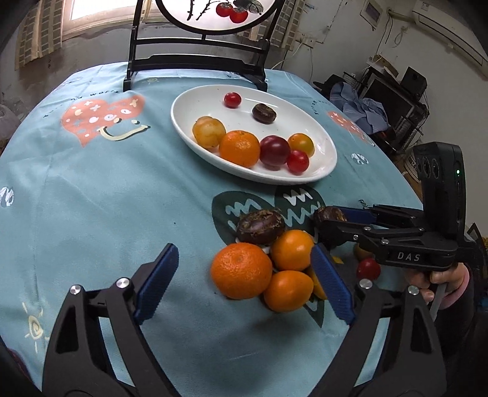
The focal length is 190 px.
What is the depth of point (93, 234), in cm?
12.3
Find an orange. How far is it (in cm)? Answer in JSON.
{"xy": [241, 270], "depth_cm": 11.8}
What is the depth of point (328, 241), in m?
0.188
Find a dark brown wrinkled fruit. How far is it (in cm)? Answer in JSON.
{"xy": [261, 226], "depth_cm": 14.9}
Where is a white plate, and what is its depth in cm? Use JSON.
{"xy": [197, 102], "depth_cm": 27.9}
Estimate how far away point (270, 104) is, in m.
0.345
